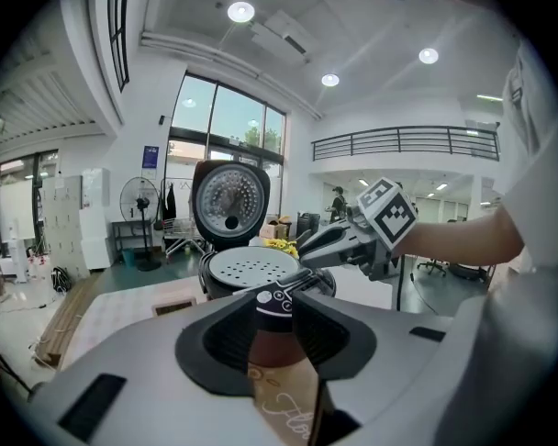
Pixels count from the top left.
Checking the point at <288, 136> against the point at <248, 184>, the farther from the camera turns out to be the point at <288, 136>.
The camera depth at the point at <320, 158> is 4.91 meters.
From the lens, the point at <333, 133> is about 4.38 meters away.
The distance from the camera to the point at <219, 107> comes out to 2.90 meters.
